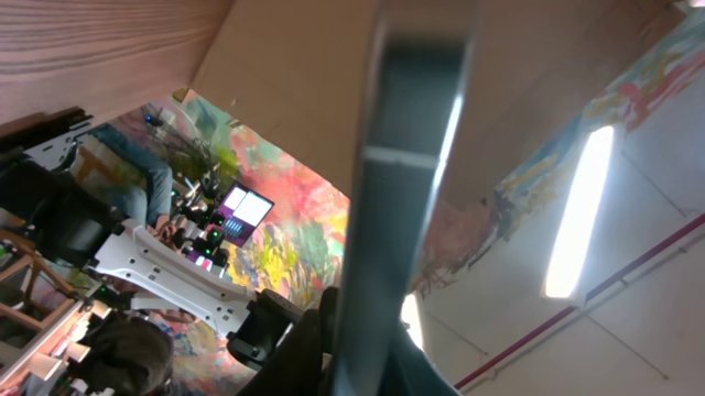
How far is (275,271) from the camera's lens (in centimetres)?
308.0

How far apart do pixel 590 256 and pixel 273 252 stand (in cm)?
235.7

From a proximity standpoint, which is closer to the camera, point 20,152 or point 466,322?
point 20,152

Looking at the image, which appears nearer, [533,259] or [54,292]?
[54,292]

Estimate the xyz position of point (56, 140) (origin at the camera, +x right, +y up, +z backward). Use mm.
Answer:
(-397, 79, -473)

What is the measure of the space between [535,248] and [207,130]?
2.473 metres

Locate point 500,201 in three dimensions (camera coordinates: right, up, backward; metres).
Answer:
(1.105, -0.021, -2.670)

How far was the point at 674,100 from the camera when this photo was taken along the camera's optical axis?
2.178m

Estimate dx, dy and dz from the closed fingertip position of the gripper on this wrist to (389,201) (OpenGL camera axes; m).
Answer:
(0.006, 0.033, 0.043)

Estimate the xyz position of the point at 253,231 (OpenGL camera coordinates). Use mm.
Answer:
(-768, -252, -2762)

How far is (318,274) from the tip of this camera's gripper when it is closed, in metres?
3.214

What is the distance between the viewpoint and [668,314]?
2.157m

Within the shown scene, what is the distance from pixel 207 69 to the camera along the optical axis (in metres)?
0.856

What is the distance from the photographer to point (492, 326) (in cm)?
281.7

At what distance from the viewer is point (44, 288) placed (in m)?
1.888

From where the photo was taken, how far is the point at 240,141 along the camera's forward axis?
2.384 m

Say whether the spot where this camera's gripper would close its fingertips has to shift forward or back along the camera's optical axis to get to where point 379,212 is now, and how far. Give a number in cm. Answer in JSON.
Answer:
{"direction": "back", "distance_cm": 4.3}

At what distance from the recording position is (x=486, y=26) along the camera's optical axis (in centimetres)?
72.6

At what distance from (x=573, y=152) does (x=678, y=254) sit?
85.9 cm

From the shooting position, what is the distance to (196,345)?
10.358ft

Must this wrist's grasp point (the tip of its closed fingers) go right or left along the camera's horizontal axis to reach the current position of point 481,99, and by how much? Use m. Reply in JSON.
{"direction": "right", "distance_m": 0.292}

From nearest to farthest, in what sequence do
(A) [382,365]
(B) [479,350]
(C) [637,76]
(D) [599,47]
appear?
(A) [382,365] < (D) [599,47] < (C) [637,76] < (B) [479,350]

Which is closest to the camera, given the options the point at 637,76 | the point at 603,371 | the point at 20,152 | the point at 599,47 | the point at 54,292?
the point at 20,152

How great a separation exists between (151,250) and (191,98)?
6.526 ft

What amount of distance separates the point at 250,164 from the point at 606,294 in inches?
101.43

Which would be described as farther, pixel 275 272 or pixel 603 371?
pixel 275 272

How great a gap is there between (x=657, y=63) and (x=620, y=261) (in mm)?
1268
